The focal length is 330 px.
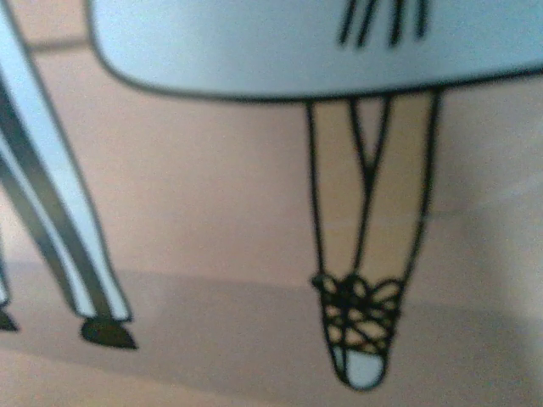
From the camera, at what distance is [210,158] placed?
2.4 cm

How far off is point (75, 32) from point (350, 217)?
2.4 cm

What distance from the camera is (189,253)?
28mm

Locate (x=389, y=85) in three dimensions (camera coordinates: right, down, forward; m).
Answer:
(0.006, -0.006, 0.018)

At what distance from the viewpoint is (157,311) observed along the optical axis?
31 mm

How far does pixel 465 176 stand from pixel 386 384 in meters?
0.020

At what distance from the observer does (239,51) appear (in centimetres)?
2.1

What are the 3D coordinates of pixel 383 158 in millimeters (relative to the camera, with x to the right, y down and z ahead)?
(7, -3, 20)

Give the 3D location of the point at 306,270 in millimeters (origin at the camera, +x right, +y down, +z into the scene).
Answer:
(3, 5, 26)

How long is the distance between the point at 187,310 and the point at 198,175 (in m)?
0.013

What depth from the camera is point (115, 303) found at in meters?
0.032

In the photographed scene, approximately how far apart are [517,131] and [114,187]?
0.029 meters

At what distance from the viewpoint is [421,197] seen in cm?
2.1

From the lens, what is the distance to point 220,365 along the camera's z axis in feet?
0.106

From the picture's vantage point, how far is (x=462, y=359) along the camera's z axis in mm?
26

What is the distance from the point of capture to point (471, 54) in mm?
16
